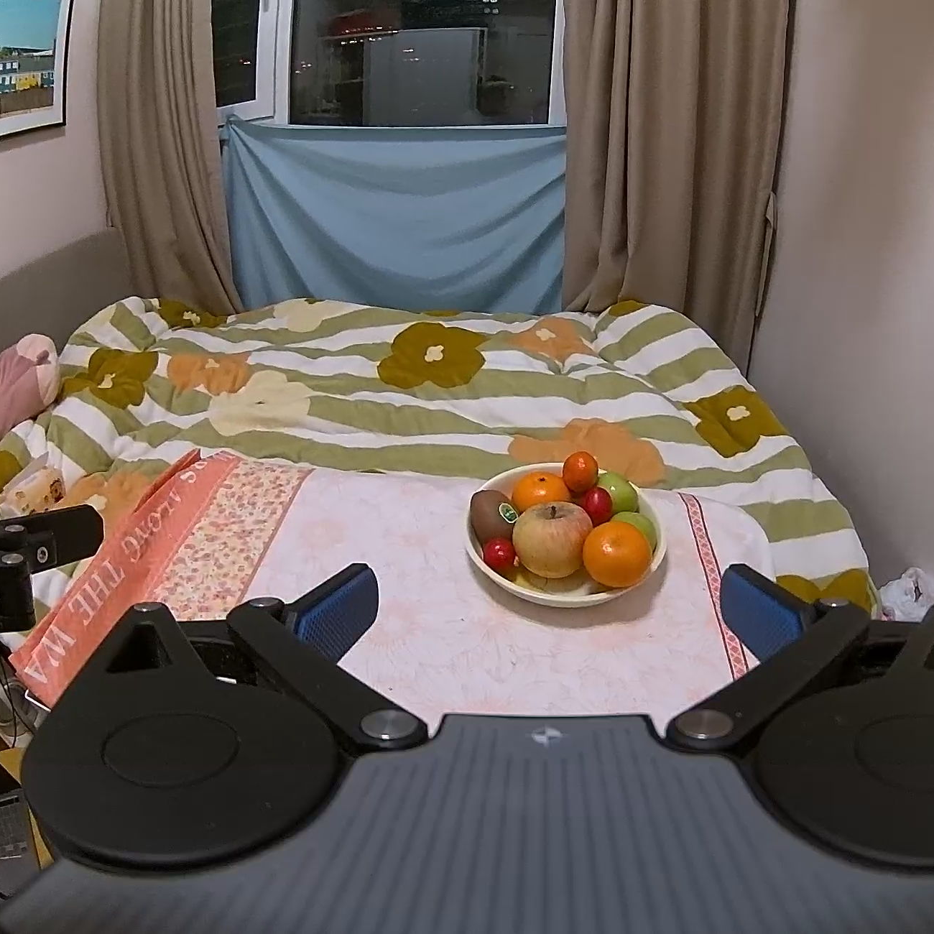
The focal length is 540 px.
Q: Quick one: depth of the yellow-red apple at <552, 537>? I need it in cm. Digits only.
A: 45.6
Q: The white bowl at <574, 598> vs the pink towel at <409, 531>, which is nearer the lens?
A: white bowl
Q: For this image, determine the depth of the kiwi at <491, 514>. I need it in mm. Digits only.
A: 504
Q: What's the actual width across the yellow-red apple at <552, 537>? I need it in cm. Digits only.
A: 6.2
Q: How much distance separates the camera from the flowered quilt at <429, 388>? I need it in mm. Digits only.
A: 1125
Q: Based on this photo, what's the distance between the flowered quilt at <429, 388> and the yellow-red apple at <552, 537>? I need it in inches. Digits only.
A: 29.2
